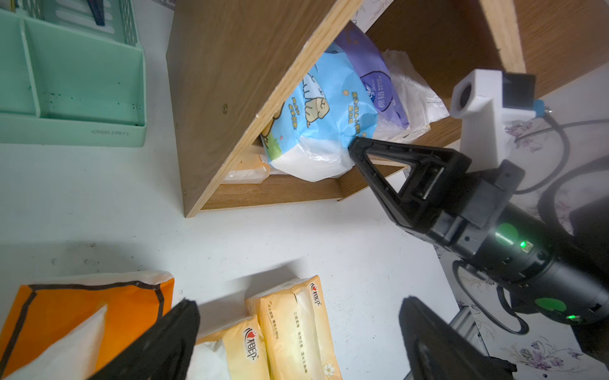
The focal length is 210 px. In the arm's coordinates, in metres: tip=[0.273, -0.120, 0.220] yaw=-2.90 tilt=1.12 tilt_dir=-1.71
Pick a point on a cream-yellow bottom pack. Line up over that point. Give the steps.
Cream-yellow bottom pack: at (288, 307)
Spot straight below the gripper: (187, 315)
Gap right in the picture ≈ 0.102 m
Gap up in the picture ≈ 0.007 m
Picture right, in the arm's axes = (cos(yaw), sin(yaw)) = (cos(-2.90), sin(-2.90)) = (-0.971, -0.239)
Picture up, in the arm's axes = (-sin(yaw), cos(yaw)) = (0.239, -0.971)
Move = gap right × picture right + gap up × picture up = 0.102 × (-0.971, -0.239) + 0.007 × (0.239, -0.971) = (-0.097, -0.031) m
Goal = tip + move = (0.273, -0.120) + (-0.097, -0.031) = (0.176, -0.151) m
Distance to move = √((-0.097)² + (-0.031)²) = 0.102 m
Already lined up (within 0.02 m)? 0.102 ≥ 0.02, so no
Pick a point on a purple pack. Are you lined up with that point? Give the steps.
Purple pack: at (360, 49)
Spot straight below the gripper: (187, 315)
Gap right in the picture ≈ 0.069 m
Gap up in the picture ≈ 0.239 m
Picture right, in the arm's axes = (cos(yaw), sin(yaw)) = (cos(-2.90), sin(-2.90)) = (-0.971, -0.239)
Picture up, in the arm's axes = (-sin(yaw), cos(yaw)) = (0.239, -0.971)
Move = gap right × picture right + gap up × picture up = 0.069 × (-0.971, -0.239) + 0.239 × (0.239, -0.971) = (-0.010, -0.249) m
Goal = tip + move = (0.273, -0.120) + (-0.010, -0.249) = (0.263, -0.369) m
Distance to move = √((-0.010)² + (-0.249)²) = 0.249 m
Lined up (within 0.02 m)? 0.249 ≥ 0.02, so no
